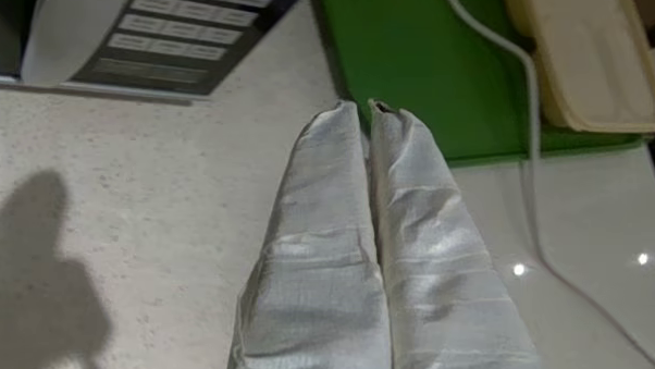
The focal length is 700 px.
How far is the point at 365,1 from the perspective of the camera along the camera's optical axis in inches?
24.53

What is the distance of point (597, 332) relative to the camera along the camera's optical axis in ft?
2.07

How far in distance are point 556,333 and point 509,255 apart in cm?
7.7

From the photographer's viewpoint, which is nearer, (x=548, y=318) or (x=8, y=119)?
(x=8, y=119)

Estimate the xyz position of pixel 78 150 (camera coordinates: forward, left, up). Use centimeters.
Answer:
(44.1, 16.0, 2.2)

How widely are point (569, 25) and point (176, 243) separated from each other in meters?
0.47

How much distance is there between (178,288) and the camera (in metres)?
0.45

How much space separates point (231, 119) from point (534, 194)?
0.30 meters

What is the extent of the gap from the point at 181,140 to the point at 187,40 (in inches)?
4.81

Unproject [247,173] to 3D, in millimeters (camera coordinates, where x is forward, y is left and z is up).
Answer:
(501, 58, 8)

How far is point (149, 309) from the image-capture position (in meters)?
0.43

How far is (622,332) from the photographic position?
64.7 cm

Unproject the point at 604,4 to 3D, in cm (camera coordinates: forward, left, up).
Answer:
(76.0, -29.7, 19.4)

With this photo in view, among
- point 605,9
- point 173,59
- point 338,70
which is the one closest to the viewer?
point 173,59

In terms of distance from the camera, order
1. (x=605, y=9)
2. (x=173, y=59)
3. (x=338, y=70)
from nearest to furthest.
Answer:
(x=173, y=59) < (x=338, y=70) < (x=605, y=9)

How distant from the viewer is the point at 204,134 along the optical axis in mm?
492

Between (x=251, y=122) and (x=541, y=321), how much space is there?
0.30 meters

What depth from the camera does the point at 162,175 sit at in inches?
18.32

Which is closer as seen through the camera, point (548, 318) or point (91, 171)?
point (91, 171)

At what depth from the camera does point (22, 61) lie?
0.38 meters

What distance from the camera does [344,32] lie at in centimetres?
59.1

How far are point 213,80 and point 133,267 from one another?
12.7 centimetres

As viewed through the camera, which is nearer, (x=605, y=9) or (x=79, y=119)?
(x=79, y=119)
